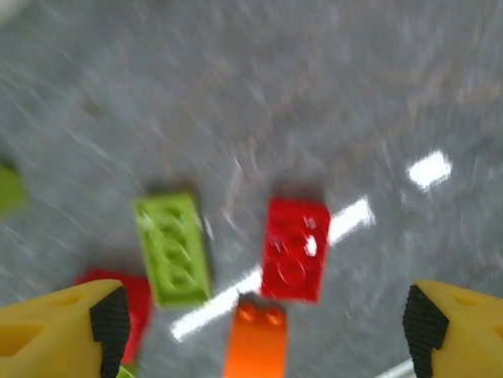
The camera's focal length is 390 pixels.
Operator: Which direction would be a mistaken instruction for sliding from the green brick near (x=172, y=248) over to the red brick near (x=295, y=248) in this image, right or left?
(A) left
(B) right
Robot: (A)
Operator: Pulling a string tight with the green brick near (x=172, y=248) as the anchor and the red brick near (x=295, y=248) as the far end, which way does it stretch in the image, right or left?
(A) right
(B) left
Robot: (A)
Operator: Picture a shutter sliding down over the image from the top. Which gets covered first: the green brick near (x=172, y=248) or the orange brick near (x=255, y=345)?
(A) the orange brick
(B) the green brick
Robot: (B)
